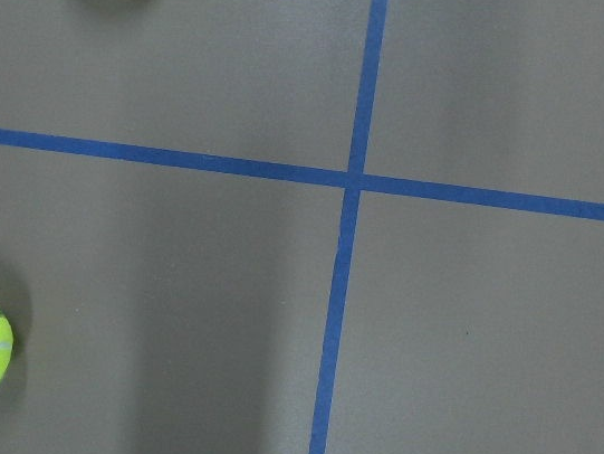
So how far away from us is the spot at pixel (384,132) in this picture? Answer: The camera is 32.0 centimeters from the spot at pixel (384,132).
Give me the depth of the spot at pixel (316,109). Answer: The spot at pixel (316,109) sits about 32.3 centimeters away.
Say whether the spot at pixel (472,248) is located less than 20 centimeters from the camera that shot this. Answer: no
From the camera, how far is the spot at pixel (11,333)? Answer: About 31.9 centimeters from the camera.
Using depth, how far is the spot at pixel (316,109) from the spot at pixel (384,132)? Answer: That's roughly 4.5 centimeters.
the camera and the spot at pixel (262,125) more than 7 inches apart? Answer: yes
